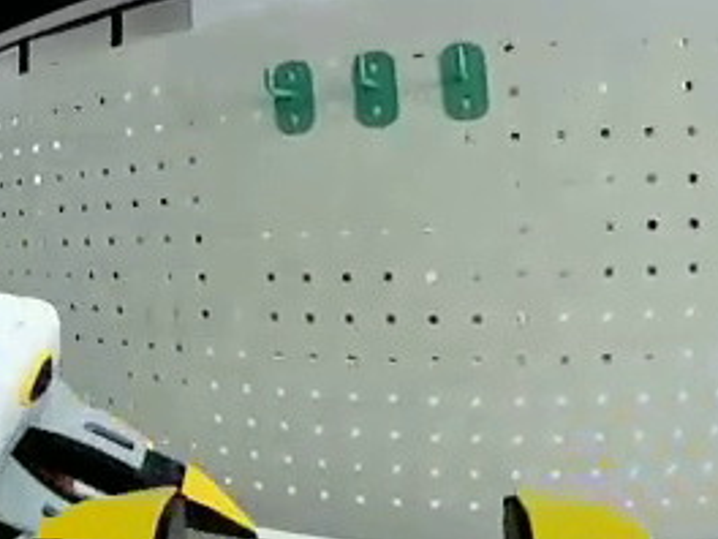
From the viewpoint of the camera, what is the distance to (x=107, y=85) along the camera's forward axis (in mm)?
372

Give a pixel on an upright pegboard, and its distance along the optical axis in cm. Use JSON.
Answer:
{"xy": [520, 298], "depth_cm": 32.0}

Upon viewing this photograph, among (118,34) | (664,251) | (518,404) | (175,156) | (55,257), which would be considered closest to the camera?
(664,251)

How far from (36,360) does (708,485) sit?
0.383 metres

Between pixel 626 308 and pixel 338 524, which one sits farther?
pixel 338 524

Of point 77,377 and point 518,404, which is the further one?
point 77,377

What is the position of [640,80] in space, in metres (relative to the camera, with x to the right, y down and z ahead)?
(0.157, -0.101, 0.279)

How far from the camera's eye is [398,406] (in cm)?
35.3

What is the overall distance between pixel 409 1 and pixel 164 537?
0.303 meters

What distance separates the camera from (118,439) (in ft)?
0.852

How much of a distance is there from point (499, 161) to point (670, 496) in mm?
243

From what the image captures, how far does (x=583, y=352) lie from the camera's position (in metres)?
0.316

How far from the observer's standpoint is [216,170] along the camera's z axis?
14.10 inches

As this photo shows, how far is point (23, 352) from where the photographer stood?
18.9 centimetres

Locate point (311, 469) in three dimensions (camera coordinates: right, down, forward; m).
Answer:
(-0.031, 0.138, 0.379)

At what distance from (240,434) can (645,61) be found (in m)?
0.353

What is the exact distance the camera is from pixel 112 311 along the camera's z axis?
404 millimetres

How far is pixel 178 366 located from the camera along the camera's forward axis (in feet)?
1.295
